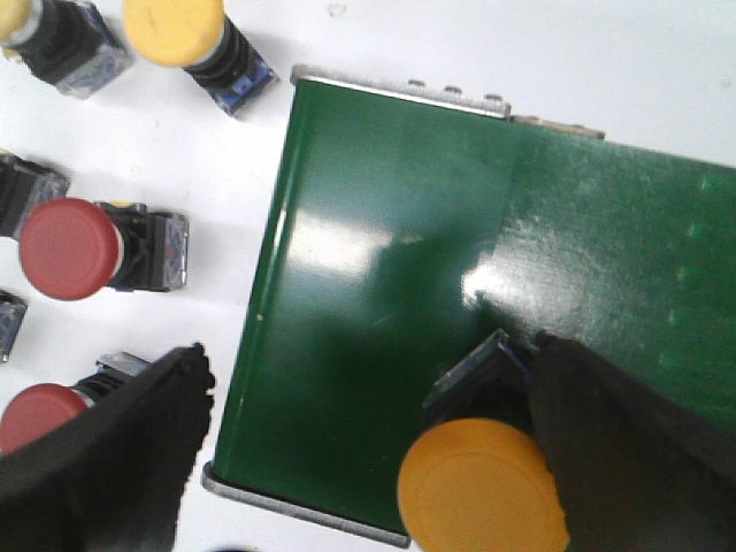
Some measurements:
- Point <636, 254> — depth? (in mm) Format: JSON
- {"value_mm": 192}
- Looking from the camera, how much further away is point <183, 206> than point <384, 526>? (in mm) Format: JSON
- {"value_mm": 82}
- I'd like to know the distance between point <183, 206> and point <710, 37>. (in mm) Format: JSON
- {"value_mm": 258}
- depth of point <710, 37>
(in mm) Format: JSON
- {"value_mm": 255}
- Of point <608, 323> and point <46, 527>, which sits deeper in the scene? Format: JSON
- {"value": "point <608, 323>"}
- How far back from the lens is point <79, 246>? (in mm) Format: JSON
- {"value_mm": 208}
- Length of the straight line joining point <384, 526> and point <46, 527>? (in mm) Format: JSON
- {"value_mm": 157}
